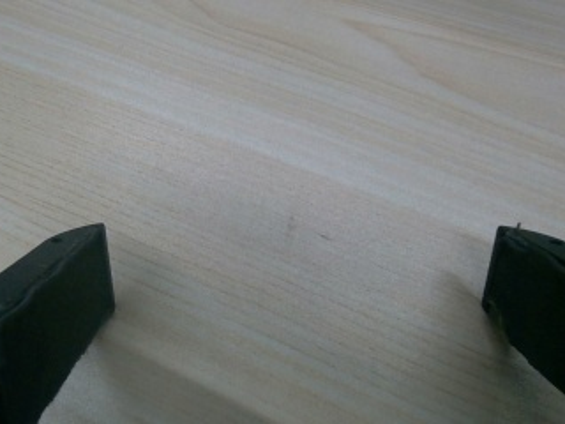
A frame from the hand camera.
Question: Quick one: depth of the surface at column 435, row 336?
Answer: 97 mm

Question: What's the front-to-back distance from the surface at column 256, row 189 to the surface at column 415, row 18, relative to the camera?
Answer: 38 mm

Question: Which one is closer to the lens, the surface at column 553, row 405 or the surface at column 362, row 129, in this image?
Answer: The surface at column 553, row 405

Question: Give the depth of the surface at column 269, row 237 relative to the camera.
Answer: 107 mm

